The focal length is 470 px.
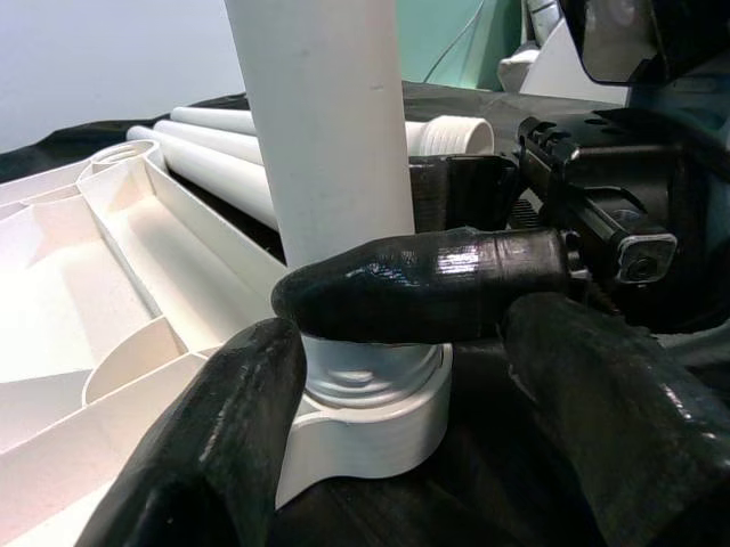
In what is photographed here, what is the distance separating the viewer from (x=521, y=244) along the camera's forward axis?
10.4 centimetres

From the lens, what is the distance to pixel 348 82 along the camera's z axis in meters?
0.101

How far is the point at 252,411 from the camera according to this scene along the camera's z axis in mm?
68

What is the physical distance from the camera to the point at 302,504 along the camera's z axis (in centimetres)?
14.1

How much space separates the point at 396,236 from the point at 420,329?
28 millimetres

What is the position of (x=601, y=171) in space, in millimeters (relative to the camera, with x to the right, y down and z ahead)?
(59, -26, 117)

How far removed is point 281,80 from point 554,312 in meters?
0.076

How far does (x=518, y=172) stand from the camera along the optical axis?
0.517ft

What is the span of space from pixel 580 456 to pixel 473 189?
10.7 centimetres

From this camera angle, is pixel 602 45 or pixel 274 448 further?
pixel 602 45

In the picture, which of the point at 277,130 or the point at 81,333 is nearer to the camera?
the point at 277,130

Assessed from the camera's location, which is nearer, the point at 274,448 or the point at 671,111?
the point at 274,448

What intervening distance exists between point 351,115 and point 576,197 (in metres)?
0.061

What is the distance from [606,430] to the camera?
67 millimetres

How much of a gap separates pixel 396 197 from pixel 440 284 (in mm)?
28

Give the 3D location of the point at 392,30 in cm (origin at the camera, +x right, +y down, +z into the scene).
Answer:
(0.5, -5.5, 10.4)

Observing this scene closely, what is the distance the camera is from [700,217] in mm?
113

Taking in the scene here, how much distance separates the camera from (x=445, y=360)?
0.146m

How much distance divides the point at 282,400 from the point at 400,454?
73 millimetres

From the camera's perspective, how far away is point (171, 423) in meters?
0.062

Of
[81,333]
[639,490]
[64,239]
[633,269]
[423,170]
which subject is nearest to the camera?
[639,490]

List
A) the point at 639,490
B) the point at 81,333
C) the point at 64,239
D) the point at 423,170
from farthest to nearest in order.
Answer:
the point at 64,239 → the point at 81,333 → the point at 423,170 → the point at 639,490

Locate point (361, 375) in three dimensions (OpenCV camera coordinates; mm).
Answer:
(-3, 29, 132)
